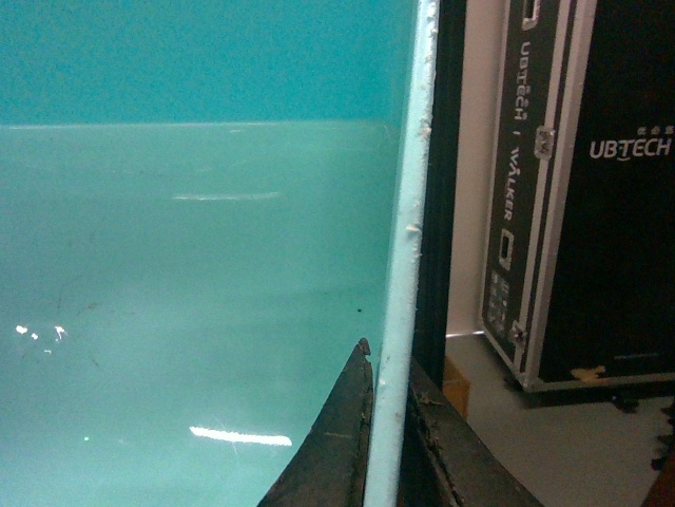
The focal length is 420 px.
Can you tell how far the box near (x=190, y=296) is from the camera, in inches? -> 6.8
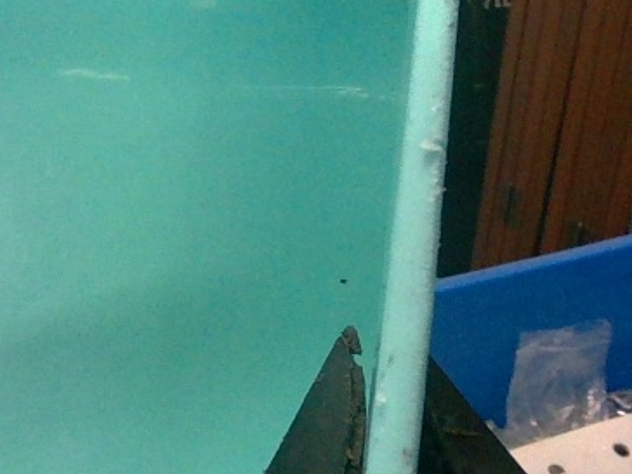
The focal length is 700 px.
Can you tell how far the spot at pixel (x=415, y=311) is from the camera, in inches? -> 3.0
